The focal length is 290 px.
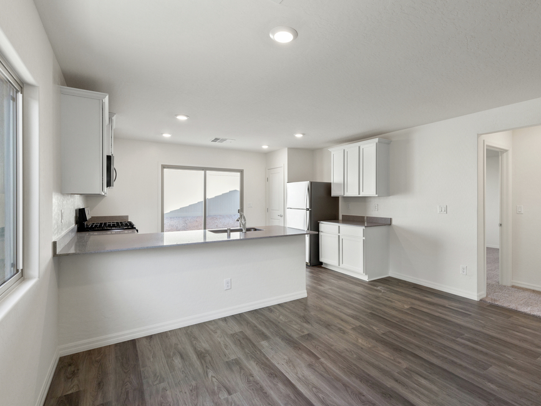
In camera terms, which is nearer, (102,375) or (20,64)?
(20,64)

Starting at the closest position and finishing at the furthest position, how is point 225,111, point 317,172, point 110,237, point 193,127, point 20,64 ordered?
point 20,64
point 110,237
point 225,111
point 193,127
point 317,172

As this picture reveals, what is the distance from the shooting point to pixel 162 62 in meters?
2.30

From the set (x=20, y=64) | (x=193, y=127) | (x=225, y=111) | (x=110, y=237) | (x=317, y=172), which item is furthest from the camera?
(x=317, y=172)

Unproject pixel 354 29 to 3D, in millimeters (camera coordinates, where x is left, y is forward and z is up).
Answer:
(-533, 1845, 1095)

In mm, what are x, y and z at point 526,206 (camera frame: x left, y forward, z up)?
(-3553, 4020, -47)

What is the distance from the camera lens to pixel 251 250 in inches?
128

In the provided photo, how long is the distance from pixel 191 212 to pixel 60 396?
13.8ft

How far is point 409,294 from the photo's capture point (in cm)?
376

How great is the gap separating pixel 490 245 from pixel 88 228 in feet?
28.3

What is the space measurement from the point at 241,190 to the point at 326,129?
262 centimetres

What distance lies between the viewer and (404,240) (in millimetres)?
4418

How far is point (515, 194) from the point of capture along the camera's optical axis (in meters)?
4.12

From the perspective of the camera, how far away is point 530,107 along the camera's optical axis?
3049mm

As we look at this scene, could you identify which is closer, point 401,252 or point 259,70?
point 259,70

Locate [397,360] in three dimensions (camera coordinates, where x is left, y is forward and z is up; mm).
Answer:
(-972, 2237, -1204)

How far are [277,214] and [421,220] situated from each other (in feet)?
9.64

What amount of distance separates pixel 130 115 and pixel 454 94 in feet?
12.3

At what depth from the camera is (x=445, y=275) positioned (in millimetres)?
3870

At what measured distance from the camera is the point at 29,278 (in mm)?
1681

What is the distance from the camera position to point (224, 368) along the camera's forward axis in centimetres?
215

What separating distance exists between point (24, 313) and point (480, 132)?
4.45 m

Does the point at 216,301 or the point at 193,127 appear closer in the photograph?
the point at 216,301
